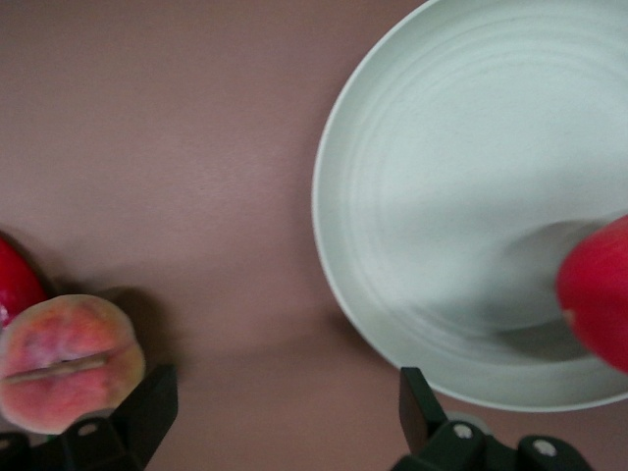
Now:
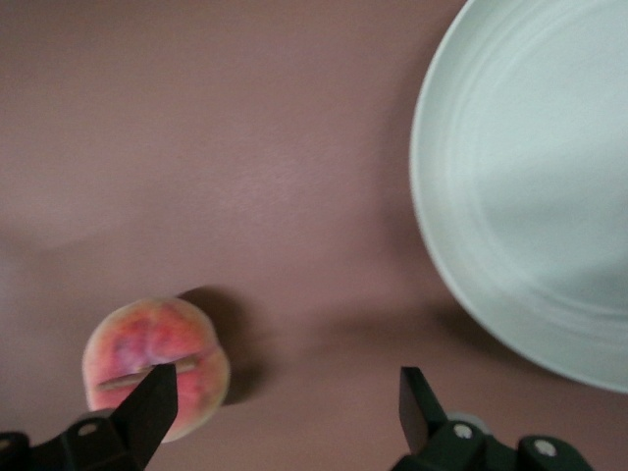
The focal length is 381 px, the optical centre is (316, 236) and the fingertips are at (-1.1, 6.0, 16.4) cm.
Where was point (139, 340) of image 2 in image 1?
[51, 337]
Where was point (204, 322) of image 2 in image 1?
[121, 321]
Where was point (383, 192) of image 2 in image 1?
[296, 212]
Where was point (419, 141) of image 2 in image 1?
[321, 171]
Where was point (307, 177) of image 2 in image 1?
[229, 191]
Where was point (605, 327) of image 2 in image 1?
[477, 347]
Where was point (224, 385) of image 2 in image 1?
[135, 380]
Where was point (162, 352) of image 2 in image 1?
[73, 349]
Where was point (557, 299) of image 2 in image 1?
[438, 320]
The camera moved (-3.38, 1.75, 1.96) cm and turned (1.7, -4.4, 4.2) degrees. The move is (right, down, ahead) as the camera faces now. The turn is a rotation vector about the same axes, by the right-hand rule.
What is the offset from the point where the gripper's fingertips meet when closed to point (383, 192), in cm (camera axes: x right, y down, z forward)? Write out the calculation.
Match in image 1: (296, 212)
Lens distortion: small
With the camera's turn undone = (296, 212) rotated by (-1.7, 4.4, -4.2) degrees = (324, 224)
Parallax in x = 324 - 383 = -59 px
Pixels from centre = 324 - 316 = 8 px
Depth = (focal length × move right - pixels from centre × move ahead) / parallax = (381 × (-3.38) - 8 × 1.96) / (-59) = (-1287.78 - 15.68) / (-59) = -1303.46 / (-59) = 22.1 cm
Right of the camera = (x - centre x) × depth / focal length = (383 - 316) × 22.1 / 381 = 3.9 cm
Down from the camera = (y - centre y) × depth / focal length = (192 - 236) × 22.1 / 381 = -2.6 cm
Offset = (right, down, depth) - fingertips = (3.9, -2.6, 22.1) - (-1.1, 6.0, 16.4) = (5.0, -8.6, 5.7) cm
Between the fingers? no
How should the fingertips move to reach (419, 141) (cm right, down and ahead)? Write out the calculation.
Match in image 1: (321, 171)
Lens distortion: small
With the camera's turn undone = (321, 171) rotated by (-1.7, 4.4, -4.2) degrees = (346, 181)
Parallax in x = 346 - 419 = -73 px
Pixels from centre = 346 - 316 = 30 px
Depth = (focal length × move right - pixels from centre × move ahead) / parallax = (381 × (-3.38) - 30 × 1.96) / (-73) = (-1287.78 - 58.8) / (-73) = -1346.58 / (-73) = 18.4 cm
Right of the camera = (x - centre x) × depth / focal length = (419 - 316) × 18.4 / 381 = 5.0 cm
Down from the camera = (y - centre y) × depth / focal length = (141 - 236) × 18.4 / 381 = -4.6 cm
Offset = (right, down, depth) - fingertips = (5.0, -4.6, 18.4) - (-1.1, 6.0, 16.4) = (6.1, -10.6, 2.0) cm
Between the fingers? no
